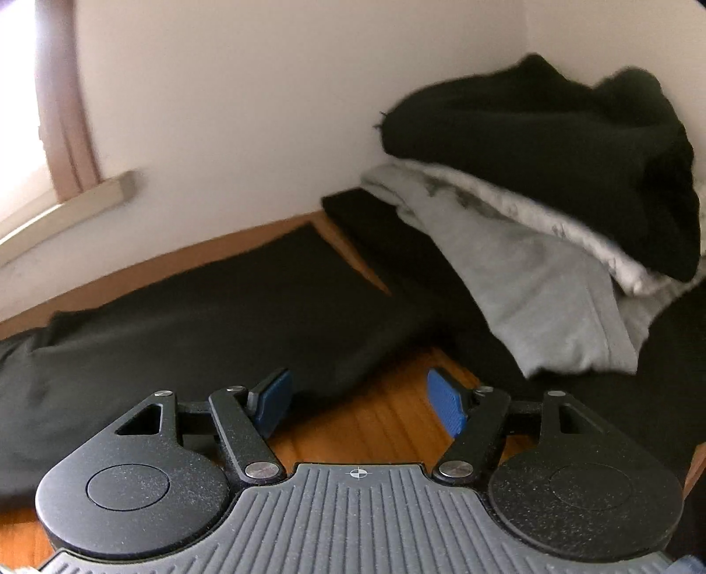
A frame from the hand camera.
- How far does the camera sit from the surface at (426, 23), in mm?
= 317
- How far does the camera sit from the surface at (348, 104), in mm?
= 354
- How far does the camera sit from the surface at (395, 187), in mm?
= 317
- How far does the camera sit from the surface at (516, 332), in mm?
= 155
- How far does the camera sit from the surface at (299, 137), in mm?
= 358
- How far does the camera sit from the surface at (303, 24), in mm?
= 282
